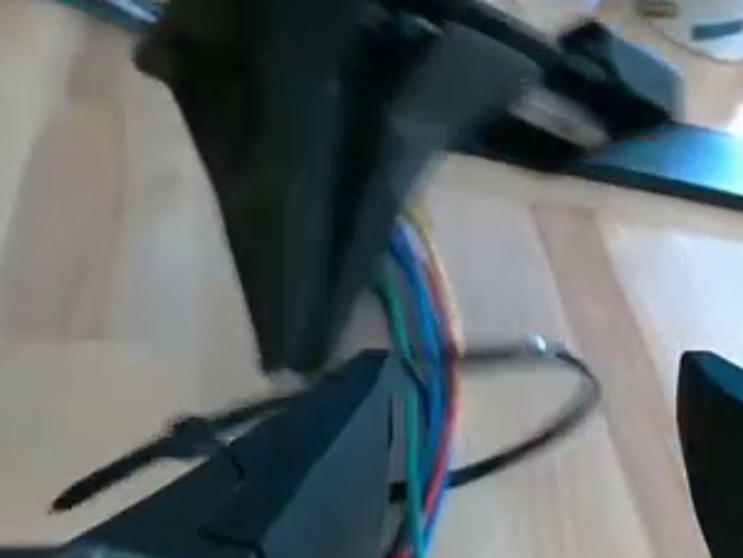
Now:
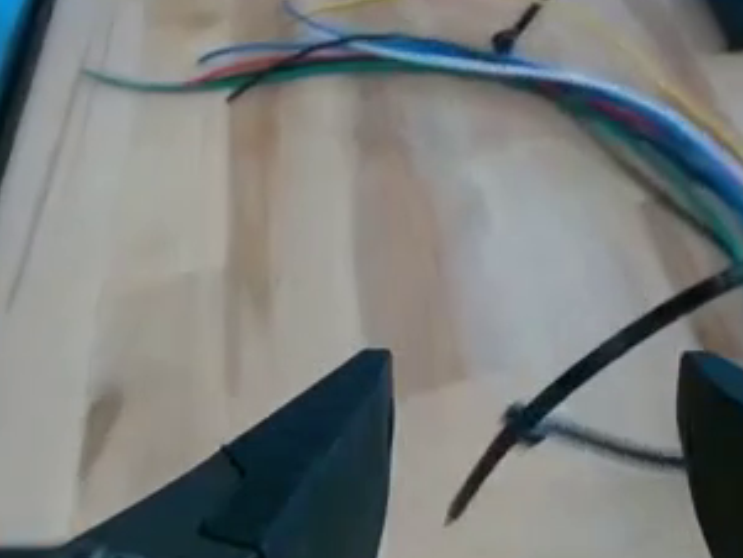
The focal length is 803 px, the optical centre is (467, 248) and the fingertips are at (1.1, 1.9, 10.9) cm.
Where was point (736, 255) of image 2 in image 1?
[393, 314]
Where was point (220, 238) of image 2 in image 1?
out of view
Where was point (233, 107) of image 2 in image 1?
out of view
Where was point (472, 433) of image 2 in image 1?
[105, 414]
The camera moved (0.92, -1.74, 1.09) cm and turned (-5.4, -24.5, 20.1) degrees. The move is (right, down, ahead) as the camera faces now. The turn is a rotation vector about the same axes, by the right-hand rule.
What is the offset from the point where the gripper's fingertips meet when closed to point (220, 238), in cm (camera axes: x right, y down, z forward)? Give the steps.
Match in image 1: out of view, so can't triangulate
Depth ≈ 27.8 cm
Right of the camera = (x - centre x) · depth / focal length = (220 - 467) · 27.8 / 803 = -8.6 cm
Down from the camera = (y - centre y) · depth / focal length = (238 - 248) · 27.8 / 803 = -0.3 cm
Offset = (right, down, depth) - fingertips = (-8.6, -0.3, 27.8) - (1.1, 1.9, 10.9) = (-9.7, -2.2, 16.9) cm
If I closed now, would that point be between the fingertips? no
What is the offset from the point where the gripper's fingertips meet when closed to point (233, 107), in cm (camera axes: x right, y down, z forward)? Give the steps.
Match in image 1: out of view, so can't triangulate
Depth ≈ 32.5 cm
Right of the camera = (x - centre x) · depth / focal length = (233 - 467) · 32.5 / 803 = -9.5 cm
Down from the camera = (y - centre y) · depth / focal length = (107 - 248) · 32.5 / 803 = -5.7 cm
Offset = (right, down, depth) - fingertips = (-9.5, -5.7, 32.5) - (1.1, 1.9, 10.9) = (-10.6, -7.6, 21.6) cm
If I closed now, would that point be between the fingertips? no
